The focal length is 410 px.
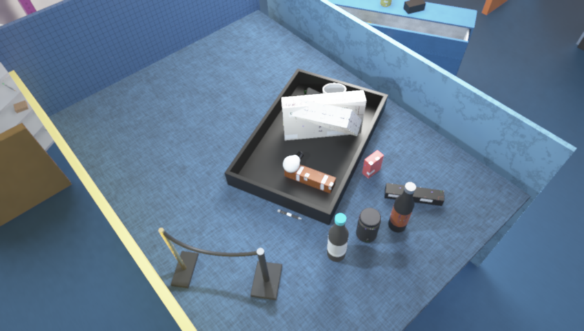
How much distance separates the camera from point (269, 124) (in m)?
1.650

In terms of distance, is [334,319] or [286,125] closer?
[334,319]

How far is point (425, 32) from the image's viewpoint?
90.87 inches

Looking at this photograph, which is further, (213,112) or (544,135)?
(213,112)

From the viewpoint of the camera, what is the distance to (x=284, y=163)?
1445 millimetres

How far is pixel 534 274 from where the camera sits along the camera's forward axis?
6.612ft

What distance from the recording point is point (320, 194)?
1.468 meters

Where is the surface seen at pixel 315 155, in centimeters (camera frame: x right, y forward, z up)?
(9.0, 157.1, 3.8)

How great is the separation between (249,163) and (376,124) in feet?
1.708

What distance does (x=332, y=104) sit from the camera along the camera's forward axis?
1.484m

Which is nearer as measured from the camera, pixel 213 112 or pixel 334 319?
pixel 334 319

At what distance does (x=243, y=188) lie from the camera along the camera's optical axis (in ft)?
4.839

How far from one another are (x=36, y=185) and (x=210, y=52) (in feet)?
4.080

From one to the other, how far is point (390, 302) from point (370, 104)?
817 millimetres

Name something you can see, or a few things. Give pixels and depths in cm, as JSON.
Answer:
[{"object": "bulb", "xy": [293, 162], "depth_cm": 143.5}, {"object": "jar", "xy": [368, 225], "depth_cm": 126.1}, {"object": "bottle", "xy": [402, 209], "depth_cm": 125.9}, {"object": "box", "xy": [419, 194], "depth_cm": 141.3}]

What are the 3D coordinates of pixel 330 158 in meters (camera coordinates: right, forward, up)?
(0.144, 1.559, 0.025)

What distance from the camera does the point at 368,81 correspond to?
190.3cm

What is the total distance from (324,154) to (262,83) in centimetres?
47.8
